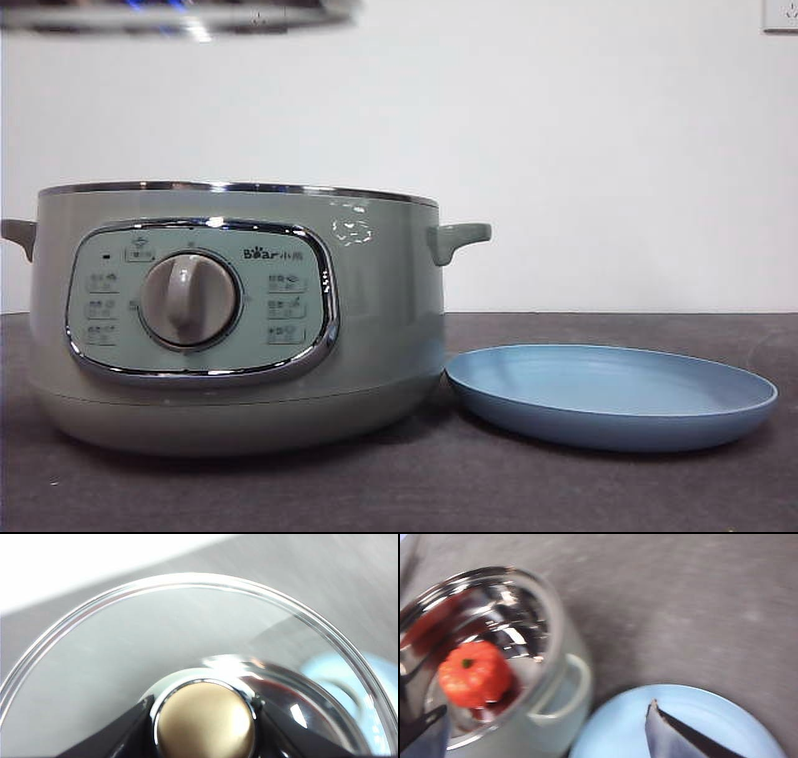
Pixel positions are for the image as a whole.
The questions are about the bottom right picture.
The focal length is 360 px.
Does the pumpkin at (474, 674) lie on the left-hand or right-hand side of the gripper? left
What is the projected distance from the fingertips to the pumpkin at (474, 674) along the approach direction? 0.234 m
